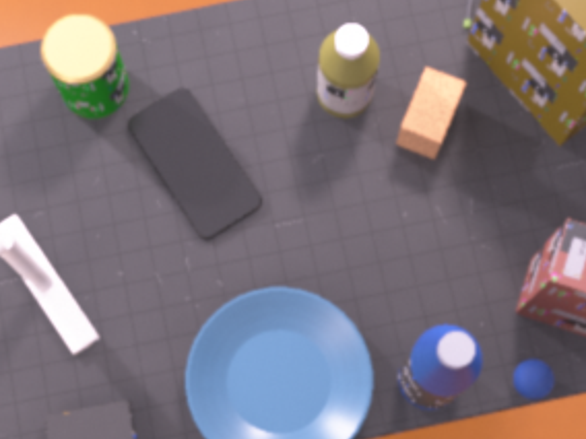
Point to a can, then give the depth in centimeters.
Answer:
[85, 66], 113.9 centimeters

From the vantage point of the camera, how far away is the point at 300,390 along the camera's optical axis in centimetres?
116.1

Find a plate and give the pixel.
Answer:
[279,380]

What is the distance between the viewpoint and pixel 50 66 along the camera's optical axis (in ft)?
3.740

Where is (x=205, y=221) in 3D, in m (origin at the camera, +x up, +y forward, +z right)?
(-0.002, 1.203, -0.092)

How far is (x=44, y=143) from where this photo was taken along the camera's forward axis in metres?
1.234

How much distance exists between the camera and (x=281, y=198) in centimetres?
121.9

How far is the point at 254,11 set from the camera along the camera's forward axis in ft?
4.185

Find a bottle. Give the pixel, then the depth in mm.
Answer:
[440,367], 1000 mm

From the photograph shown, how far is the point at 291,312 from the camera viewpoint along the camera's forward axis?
1.173 m

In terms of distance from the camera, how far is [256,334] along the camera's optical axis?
1176mm

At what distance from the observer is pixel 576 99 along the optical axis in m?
1.131

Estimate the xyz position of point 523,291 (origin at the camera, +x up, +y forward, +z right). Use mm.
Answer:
(-75, 1184, 236)
